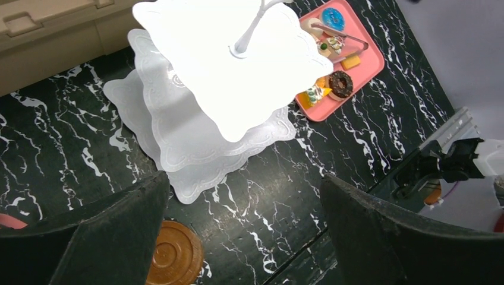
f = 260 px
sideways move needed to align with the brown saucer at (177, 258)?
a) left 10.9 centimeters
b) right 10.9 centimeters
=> a
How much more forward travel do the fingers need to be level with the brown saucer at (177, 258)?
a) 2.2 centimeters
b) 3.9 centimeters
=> b
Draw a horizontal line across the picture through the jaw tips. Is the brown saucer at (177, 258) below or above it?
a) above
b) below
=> b
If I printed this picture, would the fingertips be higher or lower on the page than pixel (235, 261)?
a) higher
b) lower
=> a
